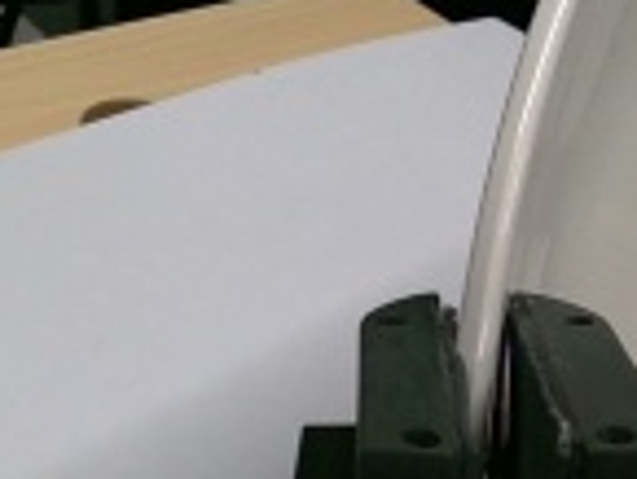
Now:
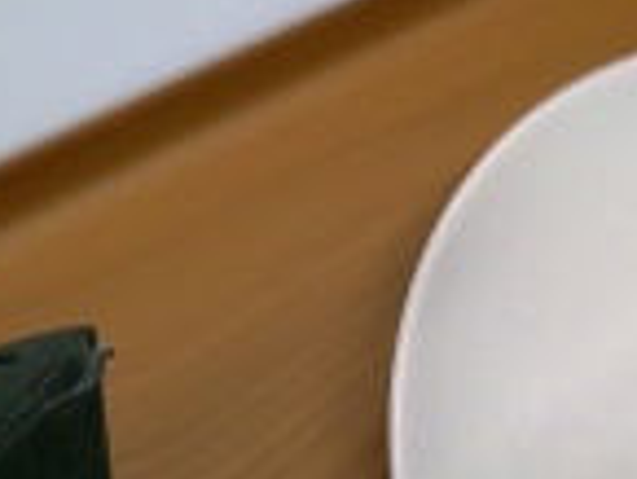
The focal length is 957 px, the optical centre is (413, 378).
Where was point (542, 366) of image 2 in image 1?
out of view
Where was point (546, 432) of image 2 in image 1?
out of view
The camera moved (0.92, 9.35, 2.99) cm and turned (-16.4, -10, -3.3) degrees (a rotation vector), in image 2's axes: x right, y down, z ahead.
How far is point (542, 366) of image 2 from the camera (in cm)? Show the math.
In image 1: out of view, so can't triangulate
Estimated depth ≈ 18.1 cm
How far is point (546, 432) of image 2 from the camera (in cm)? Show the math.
In image 1: out of view, so can't triangulate
Estimated depth ≈ 17.6 cm
